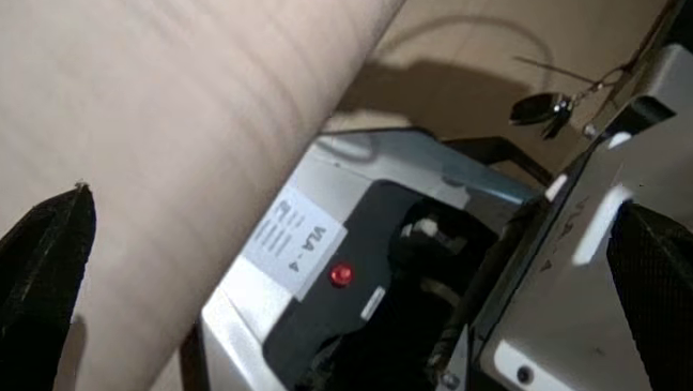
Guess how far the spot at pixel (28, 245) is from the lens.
It's 3.8 inches away.

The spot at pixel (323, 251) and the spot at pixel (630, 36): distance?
Best guess: 34.7 inches.

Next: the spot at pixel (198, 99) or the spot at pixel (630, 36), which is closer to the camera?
The spot at pixel (198, 99).

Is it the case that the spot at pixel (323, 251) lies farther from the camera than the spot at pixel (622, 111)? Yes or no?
yes

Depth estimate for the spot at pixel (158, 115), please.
The depth is 9.8 inches.

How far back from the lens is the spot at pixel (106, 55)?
9.7 inches.

